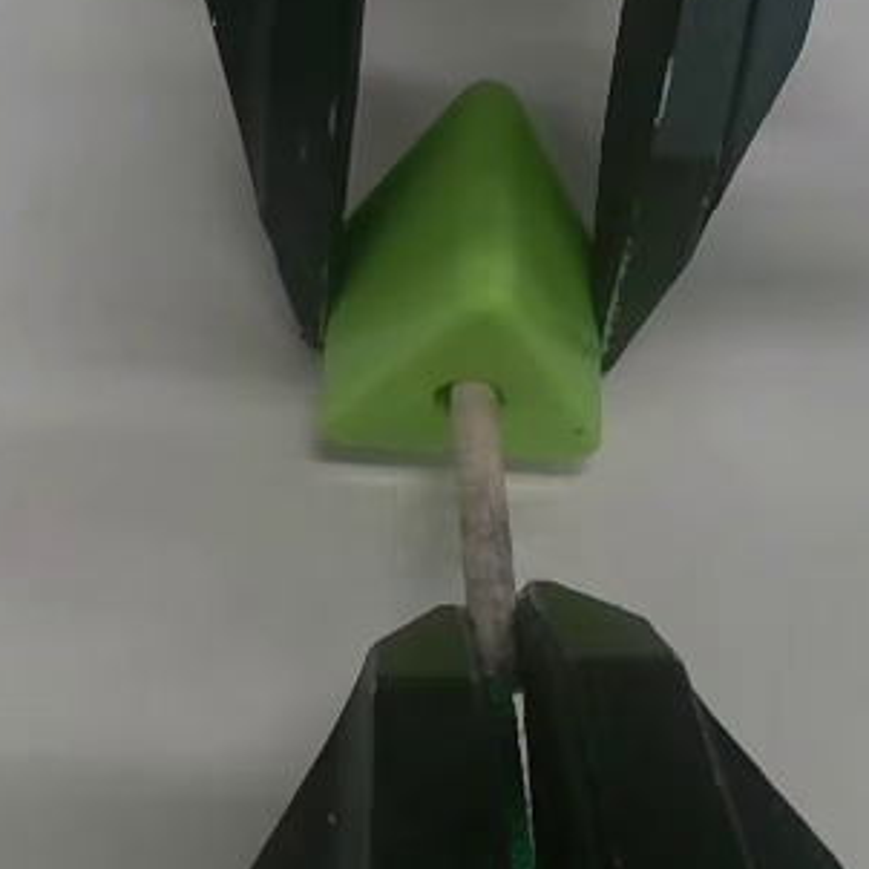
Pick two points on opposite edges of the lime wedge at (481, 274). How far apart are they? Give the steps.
Actual size ≈ 2.7 cm
Edge pixels: (343, 269), (588, 279)
Size in pixels = √((588 − 343)² + (279 − 269)²) = 245 px
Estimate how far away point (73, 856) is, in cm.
11.3
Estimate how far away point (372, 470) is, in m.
0.130
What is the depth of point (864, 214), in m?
0.147
